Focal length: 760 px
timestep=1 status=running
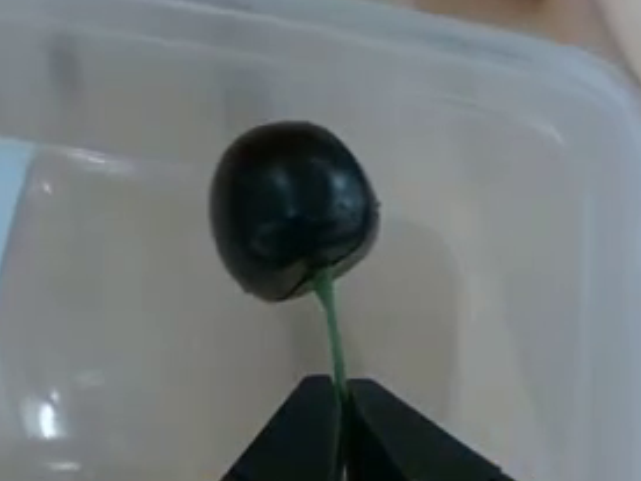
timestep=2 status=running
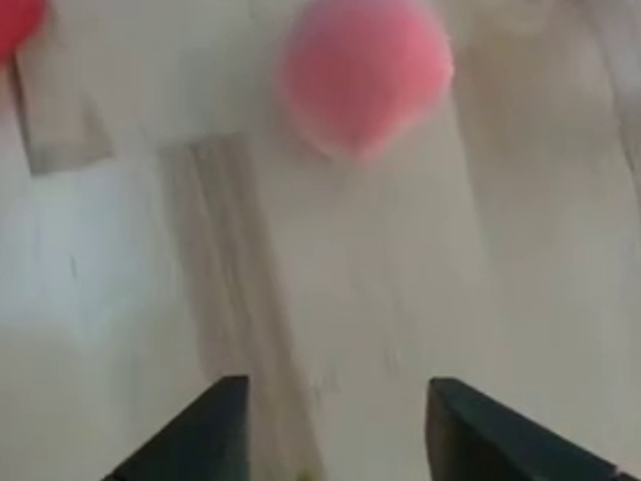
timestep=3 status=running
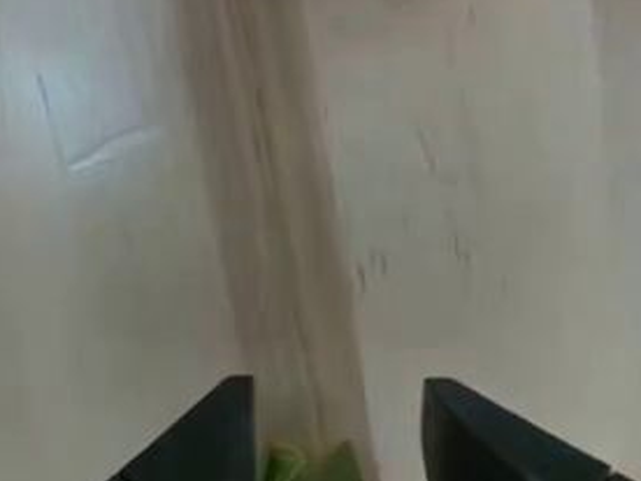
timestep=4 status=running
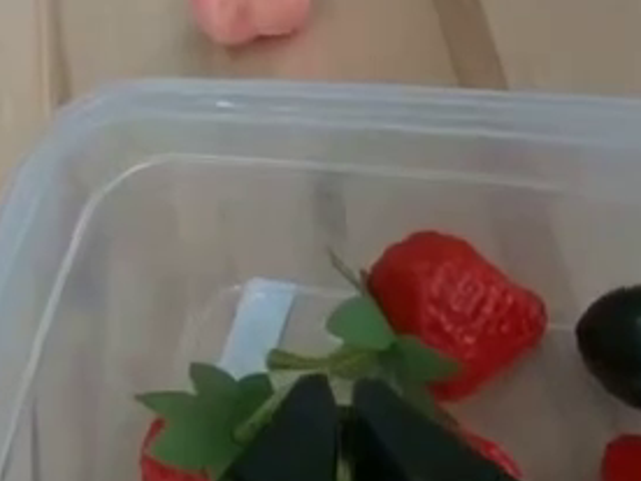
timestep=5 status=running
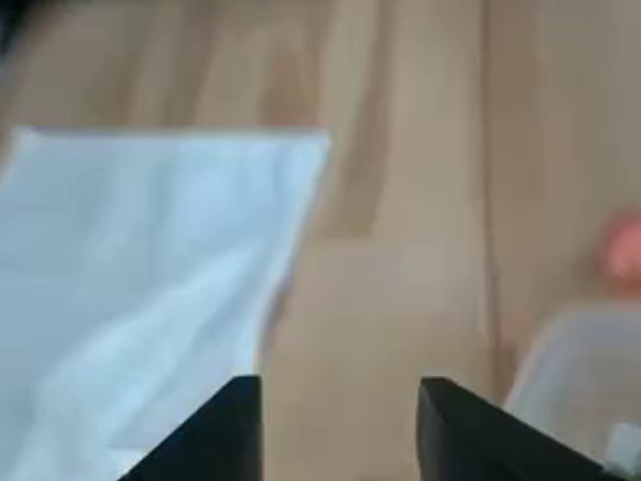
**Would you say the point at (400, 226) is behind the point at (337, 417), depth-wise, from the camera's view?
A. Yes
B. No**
A. Yes

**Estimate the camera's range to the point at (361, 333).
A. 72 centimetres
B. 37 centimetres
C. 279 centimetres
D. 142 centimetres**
B. 37 centimetres

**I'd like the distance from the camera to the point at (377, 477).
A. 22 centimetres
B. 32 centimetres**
B. 32 centimetres

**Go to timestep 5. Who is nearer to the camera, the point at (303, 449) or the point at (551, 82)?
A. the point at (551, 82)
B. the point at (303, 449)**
B. the point at (303, 449)

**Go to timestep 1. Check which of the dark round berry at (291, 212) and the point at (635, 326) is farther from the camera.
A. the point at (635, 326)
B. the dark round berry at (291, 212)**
A. the point at (635, 326)

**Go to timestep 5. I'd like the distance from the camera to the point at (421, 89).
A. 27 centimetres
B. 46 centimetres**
B. 46 centimetres

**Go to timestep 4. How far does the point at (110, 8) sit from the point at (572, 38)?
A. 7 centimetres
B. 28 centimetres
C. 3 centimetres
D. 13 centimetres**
D. 13 centimetres

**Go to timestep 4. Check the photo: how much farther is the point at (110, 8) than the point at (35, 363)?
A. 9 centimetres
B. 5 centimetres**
A. 9 centimetres

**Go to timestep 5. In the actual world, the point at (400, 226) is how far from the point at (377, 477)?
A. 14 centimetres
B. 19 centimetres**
A. 14 centimetres

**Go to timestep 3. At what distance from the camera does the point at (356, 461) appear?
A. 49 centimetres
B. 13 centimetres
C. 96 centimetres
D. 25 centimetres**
B. 13 centimetres

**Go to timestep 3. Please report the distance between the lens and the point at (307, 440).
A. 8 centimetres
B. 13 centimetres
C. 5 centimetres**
B. 13 centimetres

